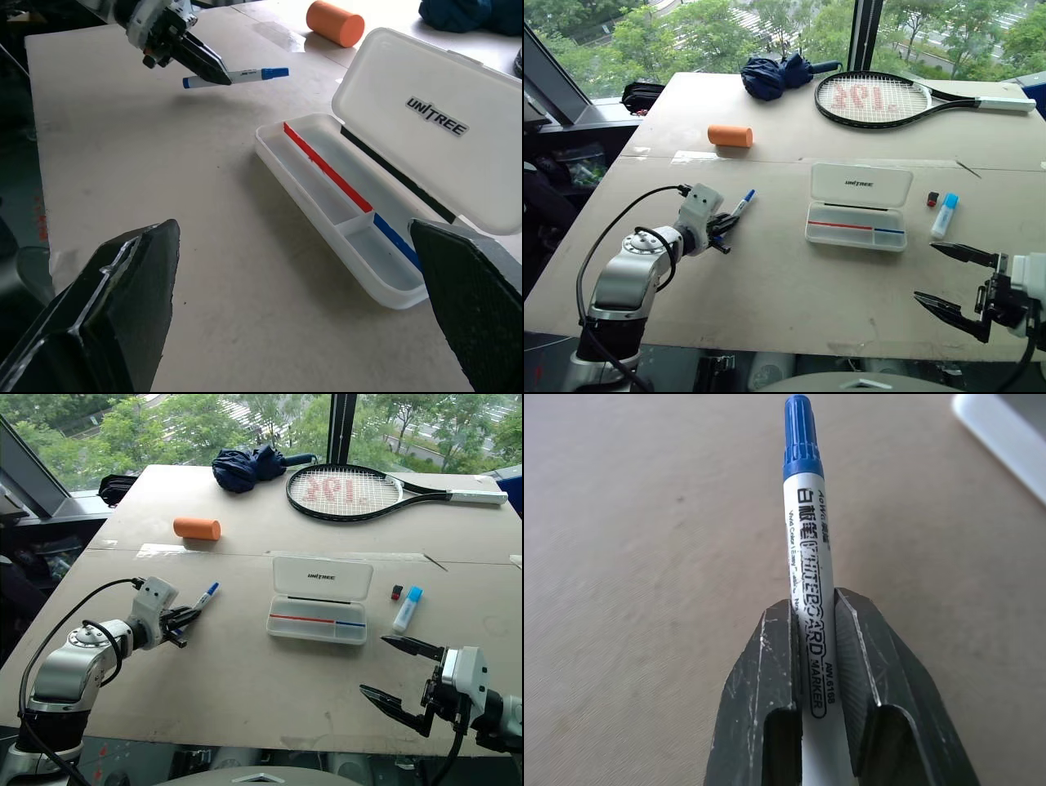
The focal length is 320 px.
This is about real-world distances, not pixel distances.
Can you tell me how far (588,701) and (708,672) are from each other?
0.121 ft

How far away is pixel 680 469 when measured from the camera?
0.443ft

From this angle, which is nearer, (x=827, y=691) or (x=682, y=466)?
(x=827, y=691)

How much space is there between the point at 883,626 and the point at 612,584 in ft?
0.306

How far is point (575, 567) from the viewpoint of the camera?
11.5 centimetres

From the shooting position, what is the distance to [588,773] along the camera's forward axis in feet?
0.290

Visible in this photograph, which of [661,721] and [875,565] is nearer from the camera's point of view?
[661,721]

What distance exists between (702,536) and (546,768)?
0.086 meters

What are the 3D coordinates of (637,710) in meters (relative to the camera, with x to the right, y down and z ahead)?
(-0.045, 0.036, 0.096)

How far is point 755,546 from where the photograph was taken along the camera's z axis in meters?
0.119

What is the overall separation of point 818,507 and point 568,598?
9.1 cm

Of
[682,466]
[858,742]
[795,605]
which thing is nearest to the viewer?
[858,742]

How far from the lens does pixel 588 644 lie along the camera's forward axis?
104 millimetres

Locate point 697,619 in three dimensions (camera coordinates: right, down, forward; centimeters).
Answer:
(-3.0, 0.9, 10.8)

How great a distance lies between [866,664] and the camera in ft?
0.208

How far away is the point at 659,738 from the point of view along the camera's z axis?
0.092 metres

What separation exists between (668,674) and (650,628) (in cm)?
1.8

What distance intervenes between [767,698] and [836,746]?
0.033 m

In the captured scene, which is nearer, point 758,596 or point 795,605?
point 795,605

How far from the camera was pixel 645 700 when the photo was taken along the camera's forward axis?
0.097 metres

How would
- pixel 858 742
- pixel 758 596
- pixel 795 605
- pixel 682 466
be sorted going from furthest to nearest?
pixel 682 466 > pixel 758 596 > pixel 795 605 > pixel 858 742

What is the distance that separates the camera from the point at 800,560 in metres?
0.092

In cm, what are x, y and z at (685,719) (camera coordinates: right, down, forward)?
(-3.0, 3.8, 9.4)
